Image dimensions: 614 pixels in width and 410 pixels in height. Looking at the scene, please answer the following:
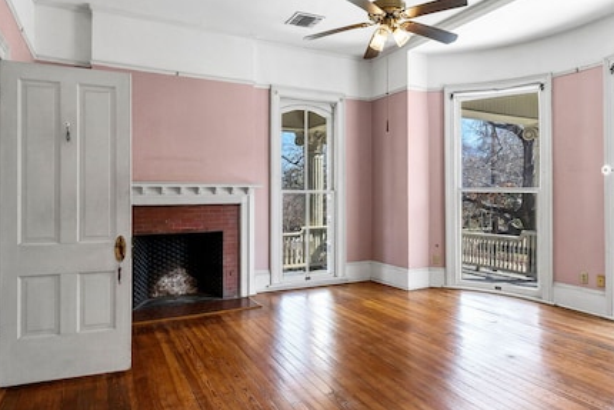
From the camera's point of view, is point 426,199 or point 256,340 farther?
point 426,199

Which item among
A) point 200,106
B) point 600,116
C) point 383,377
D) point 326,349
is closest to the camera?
point 383,377

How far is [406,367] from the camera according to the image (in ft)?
11.0

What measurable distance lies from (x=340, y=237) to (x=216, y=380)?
11.3ft

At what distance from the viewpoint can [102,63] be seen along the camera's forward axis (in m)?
4.96

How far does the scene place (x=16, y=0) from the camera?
3719 millimetres

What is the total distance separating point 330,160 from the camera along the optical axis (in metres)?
6.41

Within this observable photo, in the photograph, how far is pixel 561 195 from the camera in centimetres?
497

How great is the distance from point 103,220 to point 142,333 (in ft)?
4.70

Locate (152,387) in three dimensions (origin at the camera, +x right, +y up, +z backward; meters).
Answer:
(-0.98, -1.16, -3.15)

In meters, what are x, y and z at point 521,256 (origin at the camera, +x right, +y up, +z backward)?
(2.56, -0.61, -5.49)

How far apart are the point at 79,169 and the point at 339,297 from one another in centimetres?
326

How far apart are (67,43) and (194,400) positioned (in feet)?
12.7

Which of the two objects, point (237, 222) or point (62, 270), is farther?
point (237, 222)

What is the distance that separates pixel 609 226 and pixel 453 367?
238 centimetres

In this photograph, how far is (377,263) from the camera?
257 inches

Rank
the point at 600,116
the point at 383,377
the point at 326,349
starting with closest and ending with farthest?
the point at 383,377, the point at 326,349, the point at 600,116

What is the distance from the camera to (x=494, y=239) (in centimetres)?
574

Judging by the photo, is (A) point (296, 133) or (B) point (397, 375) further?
(A) point (296, 133)

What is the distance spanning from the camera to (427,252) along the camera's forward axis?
6032 millimetres

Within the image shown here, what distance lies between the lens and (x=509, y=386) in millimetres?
3005

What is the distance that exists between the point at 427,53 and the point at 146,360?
465 centimetres

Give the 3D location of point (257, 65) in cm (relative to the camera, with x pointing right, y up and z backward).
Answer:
(-60, 173, -581)
